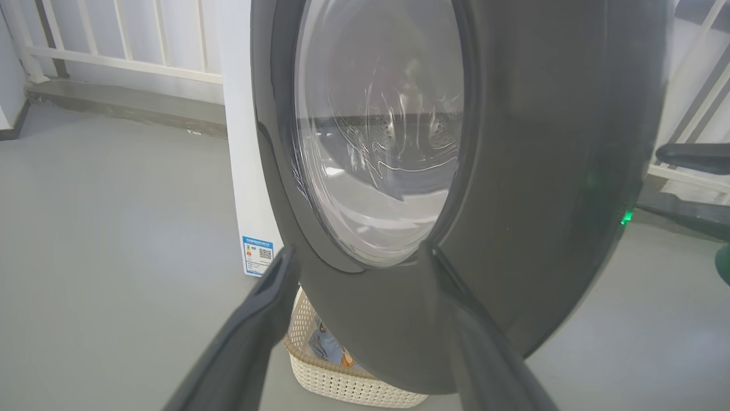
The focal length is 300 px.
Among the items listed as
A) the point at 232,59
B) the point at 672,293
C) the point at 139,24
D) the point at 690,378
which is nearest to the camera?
the point at 232,59

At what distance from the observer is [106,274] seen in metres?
0.65

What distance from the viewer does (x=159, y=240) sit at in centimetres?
76.3

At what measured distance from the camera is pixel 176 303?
0.62 meters

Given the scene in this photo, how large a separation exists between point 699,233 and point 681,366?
0.87 m

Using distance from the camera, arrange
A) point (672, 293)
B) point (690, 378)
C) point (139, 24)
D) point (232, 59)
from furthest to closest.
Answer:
point (139, 24), point (672, 293), point (690, 378), point (232, 59)

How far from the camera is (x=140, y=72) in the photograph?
1.40m

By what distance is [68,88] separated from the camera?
1.40m

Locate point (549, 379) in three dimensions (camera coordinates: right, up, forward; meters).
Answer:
(0.368, -0.348, 0.590)

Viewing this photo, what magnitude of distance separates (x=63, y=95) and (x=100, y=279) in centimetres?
129.6

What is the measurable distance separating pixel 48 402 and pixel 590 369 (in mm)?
987

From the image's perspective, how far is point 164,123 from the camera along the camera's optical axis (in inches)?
53.66

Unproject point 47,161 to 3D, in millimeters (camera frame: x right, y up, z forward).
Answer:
(-1108, 153, 997)

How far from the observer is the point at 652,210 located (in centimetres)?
122.4

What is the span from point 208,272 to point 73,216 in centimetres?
45.5

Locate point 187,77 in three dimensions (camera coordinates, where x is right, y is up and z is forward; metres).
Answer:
(-0.786, 0.568, 1.295)

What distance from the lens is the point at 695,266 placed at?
0.99m

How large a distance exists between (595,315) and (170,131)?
1.70m

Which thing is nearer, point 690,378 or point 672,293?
point 690,378

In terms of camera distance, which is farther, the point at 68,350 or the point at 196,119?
the point at 196,119

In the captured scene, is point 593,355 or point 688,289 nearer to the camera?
point 593,355

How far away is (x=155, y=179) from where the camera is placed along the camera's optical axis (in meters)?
1.00

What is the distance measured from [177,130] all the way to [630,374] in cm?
175.9
